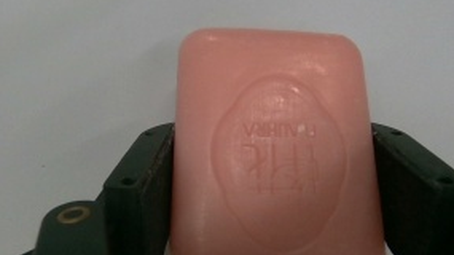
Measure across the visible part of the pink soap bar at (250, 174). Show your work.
Real span ≈ 4.9 cm
Opposite edges: (174, 174), (375, 174)
Apparent span = 375 − 174 = 201 px
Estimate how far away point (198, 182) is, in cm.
8.0
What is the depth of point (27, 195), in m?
0.106
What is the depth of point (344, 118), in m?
0.085
